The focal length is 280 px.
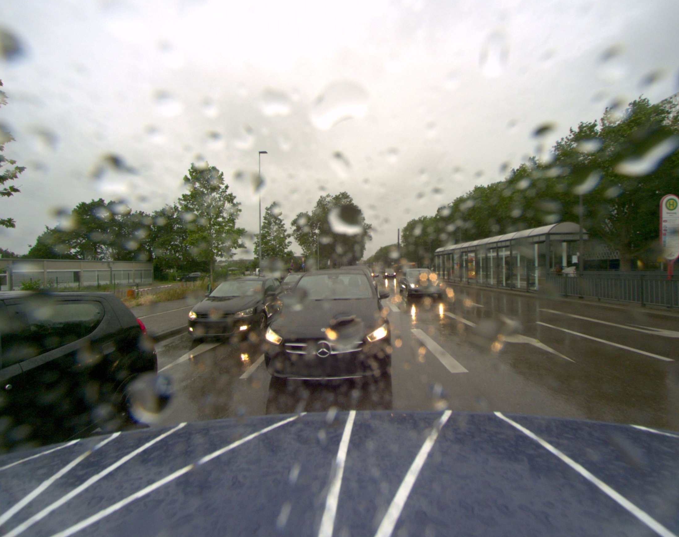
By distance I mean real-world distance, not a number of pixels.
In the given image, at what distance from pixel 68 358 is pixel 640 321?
11418 millimetres

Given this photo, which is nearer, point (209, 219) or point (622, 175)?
point (209, 219)

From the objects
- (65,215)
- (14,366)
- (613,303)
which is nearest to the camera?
(14,366)

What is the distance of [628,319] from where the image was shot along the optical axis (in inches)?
292

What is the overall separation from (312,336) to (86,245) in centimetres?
7351

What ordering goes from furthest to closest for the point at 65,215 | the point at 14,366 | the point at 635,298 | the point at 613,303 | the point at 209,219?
the point at 65,215 > the point at 209,219 > the point at 613,303 > the point at 635,298 > the point at 14,366

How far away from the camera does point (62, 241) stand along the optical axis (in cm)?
5695

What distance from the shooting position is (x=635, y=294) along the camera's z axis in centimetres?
795

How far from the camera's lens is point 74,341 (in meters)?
2.77

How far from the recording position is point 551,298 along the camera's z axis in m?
11.4

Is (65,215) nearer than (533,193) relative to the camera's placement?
No

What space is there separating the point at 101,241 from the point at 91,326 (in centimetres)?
6931

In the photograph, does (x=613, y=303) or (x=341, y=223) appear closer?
(x=613, y=303)

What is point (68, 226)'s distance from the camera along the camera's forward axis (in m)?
57.1

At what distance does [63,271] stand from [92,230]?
993 inches

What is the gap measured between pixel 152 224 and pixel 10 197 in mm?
60026

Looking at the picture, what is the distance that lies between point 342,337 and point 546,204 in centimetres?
4000

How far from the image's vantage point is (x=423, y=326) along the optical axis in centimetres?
769

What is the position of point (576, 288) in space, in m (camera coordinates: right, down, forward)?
(8.87, 0.74, 10.10)

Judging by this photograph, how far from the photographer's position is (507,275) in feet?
53.2

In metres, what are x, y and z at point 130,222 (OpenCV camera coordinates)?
(-41.34, -9.14, 58.64)

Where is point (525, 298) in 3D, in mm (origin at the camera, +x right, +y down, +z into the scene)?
(8409, 1359, 12285)

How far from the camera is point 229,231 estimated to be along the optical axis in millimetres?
18999
